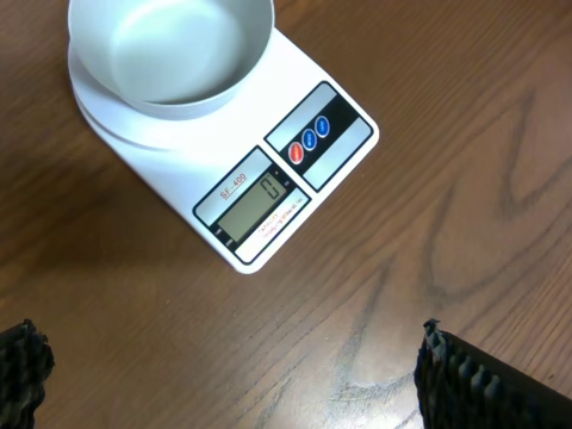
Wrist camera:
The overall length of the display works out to 5.2 centimetres.
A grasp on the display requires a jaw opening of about 2.0 centimetres.
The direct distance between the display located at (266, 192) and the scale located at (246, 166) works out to 2.3 centimetres.
